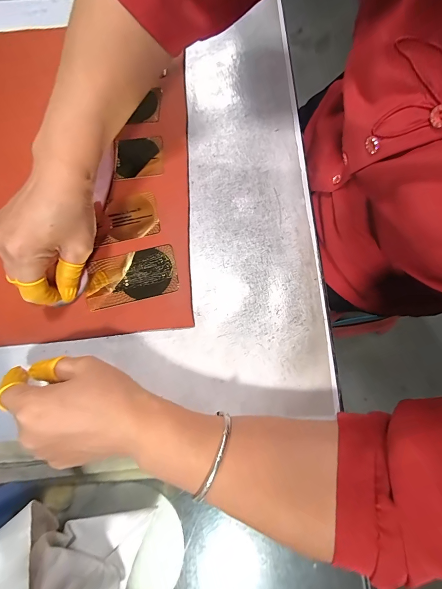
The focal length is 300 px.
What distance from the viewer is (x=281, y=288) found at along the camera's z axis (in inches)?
10.92

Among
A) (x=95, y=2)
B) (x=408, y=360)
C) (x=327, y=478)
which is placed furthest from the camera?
(x=408, y=360)

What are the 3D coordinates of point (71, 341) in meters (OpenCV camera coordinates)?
(-0.134, 0.042, 0.288)

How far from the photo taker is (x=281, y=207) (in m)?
0.298

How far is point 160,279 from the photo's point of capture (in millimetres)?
284

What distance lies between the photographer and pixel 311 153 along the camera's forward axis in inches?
15.18

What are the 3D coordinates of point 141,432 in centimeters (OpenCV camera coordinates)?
(-5.2, 9.3, 21.1)

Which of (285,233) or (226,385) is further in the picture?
(285,233)

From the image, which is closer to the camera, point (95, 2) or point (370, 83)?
point (370, 83)

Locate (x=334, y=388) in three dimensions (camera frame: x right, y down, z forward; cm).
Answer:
(10.1, 8.1, 25.3)

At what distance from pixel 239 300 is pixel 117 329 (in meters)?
0.116

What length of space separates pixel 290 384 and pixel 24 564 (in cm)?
20.5

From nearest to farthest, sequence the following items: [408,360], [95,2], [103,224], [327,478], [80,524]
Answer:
[327,478], [95,2], [80,524], [103,224], [408,360]

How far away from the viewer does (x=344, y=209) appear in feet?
1.145

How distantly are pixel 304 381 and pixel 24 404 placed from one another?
20.5 cm

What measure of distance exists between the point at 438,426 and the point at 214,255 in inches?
8.54

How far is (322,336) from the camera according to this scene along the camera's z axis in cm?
26.4

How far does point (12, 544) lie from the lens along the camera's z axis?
19.4 cm

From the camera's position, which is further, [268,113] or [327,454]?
[268,113]

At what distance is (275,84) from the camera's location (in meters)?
0.341

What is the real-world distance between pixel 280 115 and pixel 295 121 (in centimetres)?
2.0

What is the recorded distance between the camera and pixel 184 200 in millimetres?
311

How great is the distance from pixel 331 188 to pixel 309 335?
0.656 ft
